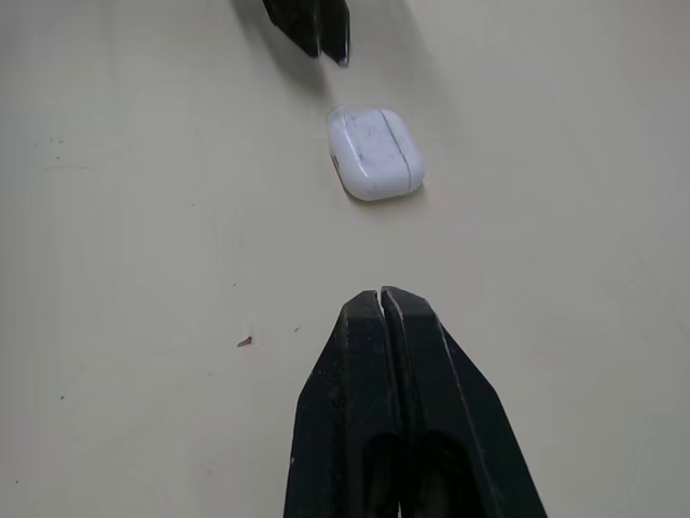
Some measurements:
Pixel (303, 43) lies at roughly 23.4 centimetres from the camera.
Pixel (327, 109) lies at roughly 23.5 centimetres from the camera.
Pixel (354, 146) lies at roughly 21.2 centimetres from the camera.
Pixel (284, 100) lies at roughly 23.1 centimetres from the camera.
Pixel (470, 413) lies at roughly 6.1 centimetres from the camera.
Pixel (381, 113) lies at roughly 22.5 centimetres from the camera.
